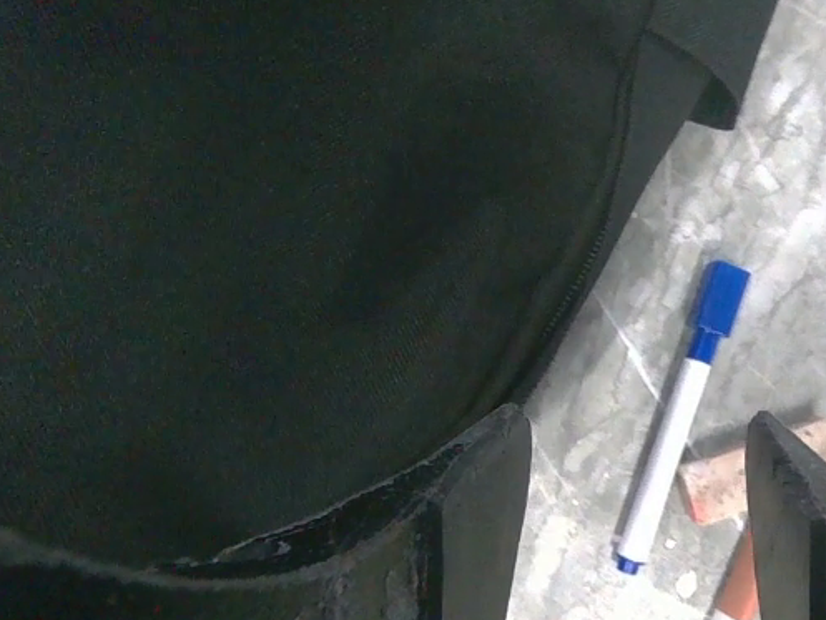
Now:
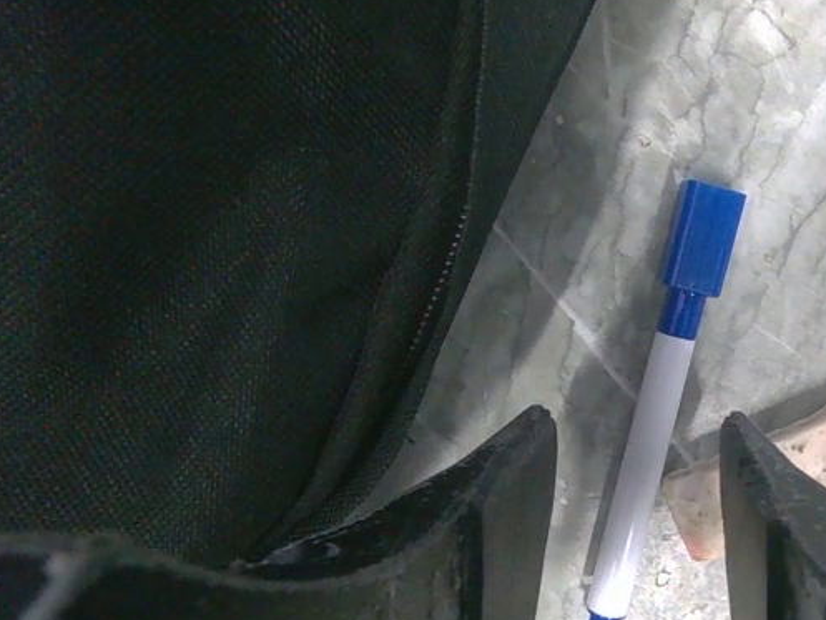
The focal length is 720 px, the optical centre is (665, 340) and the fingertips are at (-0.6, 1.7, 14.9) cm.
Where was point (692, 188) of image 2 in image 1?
[717, 265]
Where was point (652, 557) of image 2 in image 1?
[664, 526]
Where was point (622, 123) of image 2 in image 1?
[673, 222]
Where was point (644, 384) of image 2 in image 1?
[673, 395]
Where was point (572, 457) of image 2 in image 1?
[616, 444]
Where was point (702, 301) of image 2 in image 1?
[717, 340]
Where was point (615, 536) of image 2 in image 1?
[643, 501]
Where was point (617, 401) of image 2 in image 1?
[651, 406]
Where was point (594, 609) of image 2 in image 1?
[623, 555]
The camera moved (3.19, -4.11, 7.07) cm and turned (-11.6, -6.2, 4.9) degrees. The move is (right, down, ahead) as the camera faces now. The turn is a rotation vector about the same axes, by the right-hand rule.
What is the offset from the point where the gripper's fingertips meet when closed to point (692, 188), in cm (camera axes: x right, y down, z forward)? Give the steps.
Match in image 1: (717, 265)
Lens distortion: small
With the camera's turn undone = (717, 265) rotated by (11.6, 6.2, -4.9) degrees = (787, 102)
Disparity in x = 787 - 692 = 95 px
Pixels from centre = 787 - 665 = 122 px
Depth = (focal length × move right - pixels from centre × move ahead) / disparity = (720 × 3.19 - 122 × 7.07) / 95 = (2296.8 - 862.54) / 95 = 1434.26 / 95 = 15.1 cm
Right of the camera = (x - centre x) × depth / focal length = (692 - 665) × 15.1 / 720 = 0.6 cm
Down from the camera = (y - centre y) × depth / focal length = (188 - 340) × 15.1 / 720 = -3.2 cm
Offset = (right, down, depth) - fingertips = (0.6, -3.2, 15.1) - (-0.6, 1.7, 14.9) = (1.2, -4.9, 0.2) cm
If I closed now, would that point be between the fingertips? no
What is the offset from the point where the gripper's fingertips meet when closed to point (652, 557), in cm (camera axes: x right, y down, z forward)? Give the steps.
Match in image 1: (664, 526)
Lens distortion: small
With the camera's turn undone = (664, 526) rotated by (11.6, 6.2, -4.9) degrees = (751, 373)
Disparity in y = 373 - 557 = -184 px
Pixels from centre = 373 - 340 = 33 px
Depth = (focal length × move down - pixels from centre × move ahead) / disparity = (720 × (-4.11) - 33 × 7.07) / (-184) = (-2959.2 - 233.31) / (-184) = -3192.51 / (-184) = 17.4 cm
Right of the camera = (x - centre x) × depth / focal length = (652 - 665) × 17.4 / 720 = -0.3 cm
Down from the camera = (y - centre y) × depth / focal length = (557 - 340) × 17.4 / 720 = 5.2 cm
Offset = (right, down, depth) - fingertips = (-0.3, 5.2, 17.4) - (-0.6, 1.7, 14.9) = (0.3, 3.5, 2.5) cm
If I closed now, would that point be between the fingertips? no
